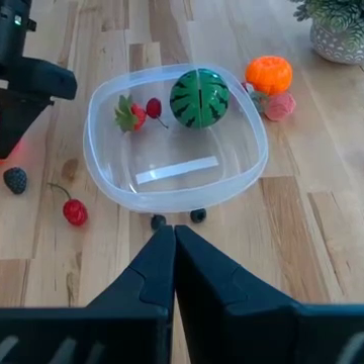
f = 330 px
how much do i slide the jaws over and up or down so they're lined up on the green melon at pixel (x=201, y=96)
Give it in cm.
right 4.5 and up 2.1

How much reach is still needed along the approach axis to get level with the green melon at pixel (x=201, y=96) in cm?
24.7

